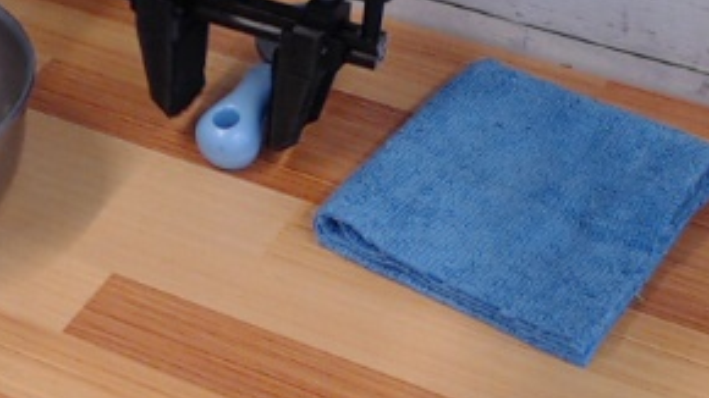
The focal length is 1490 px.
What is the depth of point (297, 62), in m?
0.50
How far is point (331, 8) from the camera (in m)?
0.49
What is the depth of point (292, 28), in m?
0.49
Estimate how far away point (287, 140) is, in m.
0.52
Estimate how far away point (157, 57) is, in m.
0.52
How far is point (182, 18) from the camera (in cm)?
51.5
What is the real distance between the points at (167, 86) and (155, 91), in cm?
0.6
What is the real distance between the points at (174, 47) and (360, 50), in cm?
6.7
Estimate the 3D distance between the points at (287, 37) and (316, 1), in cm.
1.6
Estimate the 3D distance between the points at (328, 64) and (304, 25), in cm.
1.7
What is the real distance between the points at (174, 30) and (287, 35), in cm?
4.4
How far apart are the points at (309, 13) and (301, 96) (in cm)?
2.8
